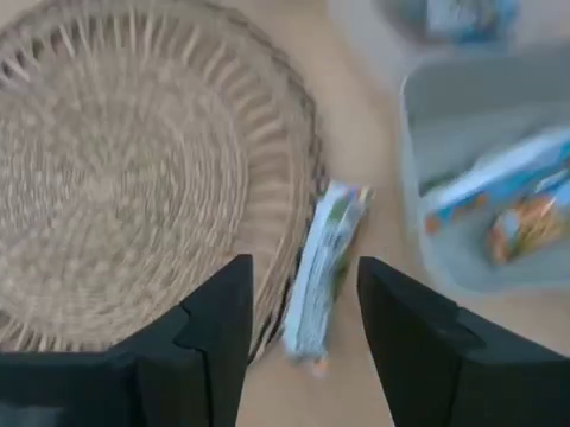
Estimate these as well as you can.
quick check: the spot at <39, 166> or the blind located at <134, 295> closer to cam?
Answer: There isn't a blind in this view.
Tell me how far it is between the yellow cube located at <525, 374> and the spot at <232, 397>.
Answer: I don't see any yellow cube in this image.
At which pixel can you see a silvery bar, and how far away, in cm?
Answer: <324, 267>, 25.9 cm
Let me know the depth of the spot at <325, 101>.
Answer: ~31.3 cm.
